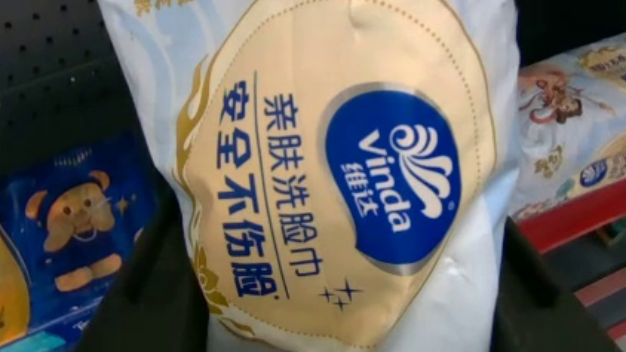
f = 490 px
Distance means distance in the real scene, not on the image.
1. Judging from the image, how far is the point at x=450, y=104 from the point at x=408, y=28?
Approximately 1.1 cm.
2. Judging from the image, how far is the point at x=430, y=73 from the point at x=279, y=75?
Approximately 2.0 cm.
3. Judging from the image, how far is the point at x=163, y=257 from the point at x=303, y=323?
Approximately 2.9 cm.
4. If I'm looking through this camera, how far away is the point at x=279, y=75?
6.6 cm.
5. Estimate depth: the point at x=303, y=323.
7.4 cm or so.
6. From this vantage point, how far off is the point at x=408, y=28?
About 6.4 cm.
